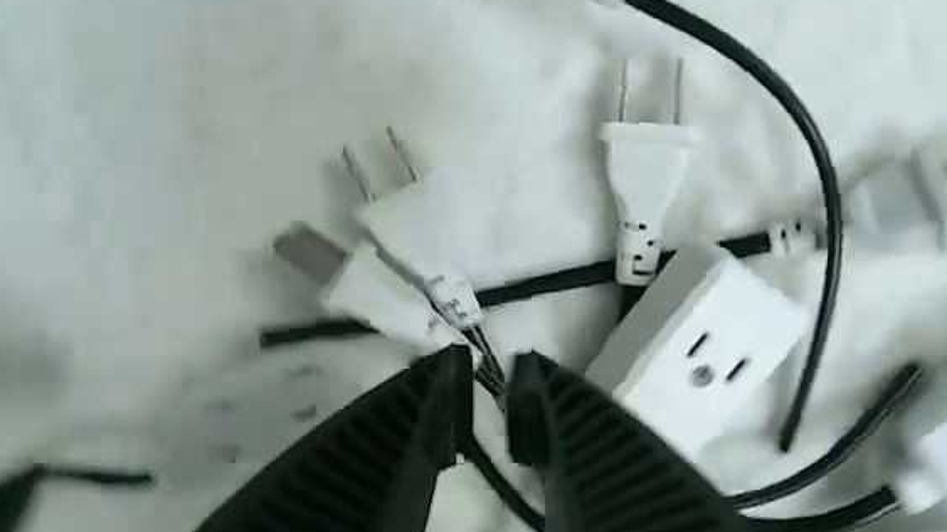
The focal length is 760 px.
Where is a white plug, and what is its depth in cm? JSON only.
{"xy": [708, 332], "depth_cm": 16.4}
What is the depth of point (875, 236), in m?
0.17
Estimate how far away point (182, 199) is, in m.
0.20
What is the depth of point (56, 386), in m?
0.21
